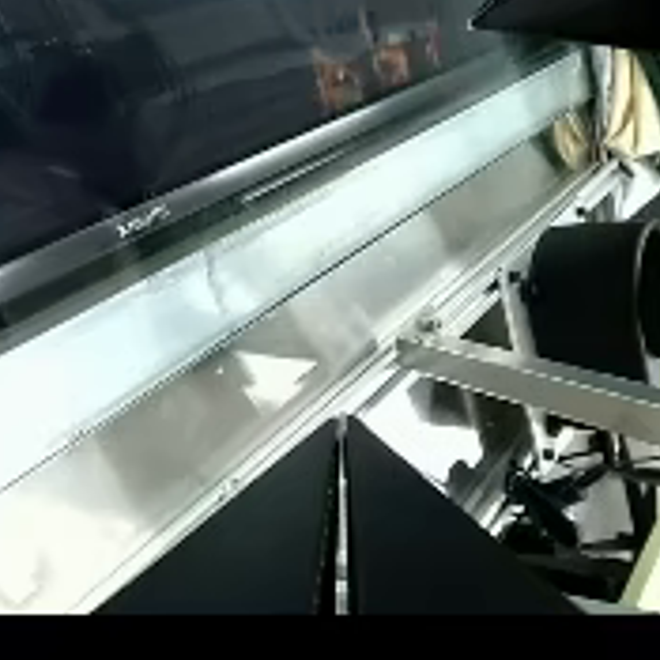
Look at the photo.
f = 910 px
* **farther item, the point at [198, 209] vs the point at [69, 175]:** point at [198, 209]
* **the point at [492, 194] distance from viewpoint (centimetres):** 58.8
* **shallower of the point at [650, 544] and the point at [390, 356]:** point at [390, 356]
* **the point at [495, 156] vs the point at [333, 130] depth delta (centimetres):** 14.3
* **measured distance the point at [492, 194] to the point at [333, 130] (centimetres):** 17.3
